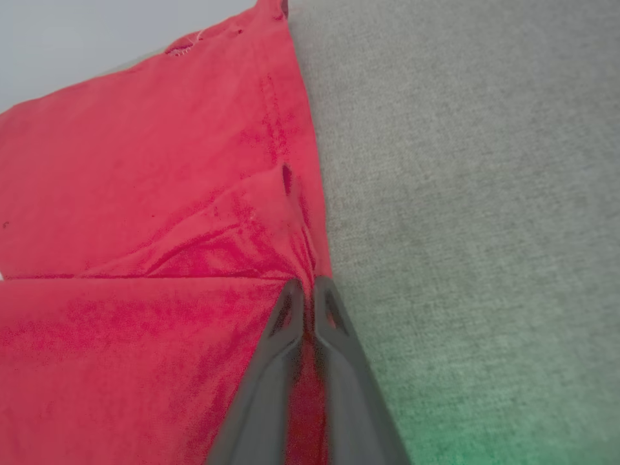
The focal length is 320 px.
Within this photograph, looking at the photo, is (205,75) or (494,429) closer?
(494,429)

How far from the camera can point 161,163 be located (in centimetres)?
14.5

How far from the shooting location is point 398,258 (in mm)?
105

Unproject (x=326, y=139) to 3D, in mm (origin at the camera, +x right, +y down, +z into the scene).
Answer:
(7, -40, 136)

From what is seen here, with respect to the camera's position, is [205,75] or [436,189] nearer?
[436,189]

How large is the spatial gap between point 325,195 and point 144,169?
0.288 feet

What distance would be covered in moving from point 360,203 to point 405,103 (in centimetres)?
5.2

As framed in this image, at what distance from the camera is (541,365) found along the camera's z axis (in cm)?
8.4

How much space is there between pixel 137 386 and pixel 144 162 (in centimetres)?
9.9

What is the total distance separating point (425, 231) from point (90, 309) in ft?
0.403

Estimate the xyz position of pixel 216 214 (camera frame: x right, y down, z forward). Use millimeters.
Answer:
(-35, -7, 118)

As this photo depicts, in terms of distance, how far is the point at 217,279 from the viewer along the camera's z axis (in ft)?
0.353

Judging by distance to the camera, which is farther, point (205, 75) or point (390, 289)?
point (205, 75)

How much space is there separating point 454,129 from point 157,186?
0.125 m

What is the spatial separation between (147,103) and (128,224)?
7.7cm

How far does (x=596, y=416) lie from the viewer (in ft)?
0.254

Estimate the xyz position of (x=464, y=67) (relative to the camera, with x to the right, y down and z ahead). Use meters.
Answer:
(0.067, -0.071, 0.136)

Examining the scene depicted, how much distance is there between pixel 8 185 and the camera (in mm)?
167

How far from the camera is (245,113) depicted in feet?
0.468

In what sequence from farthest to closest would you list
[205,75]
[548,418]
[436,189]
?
1. [205,75]
2. [436,189]
3. [548,418]

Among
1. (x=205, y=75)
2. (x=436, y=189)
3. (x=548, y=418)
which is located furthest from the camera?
(x=205, y=75)

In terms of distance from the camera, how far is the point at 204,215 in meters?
0.120

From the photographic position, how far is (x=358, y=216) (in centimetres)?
11.5
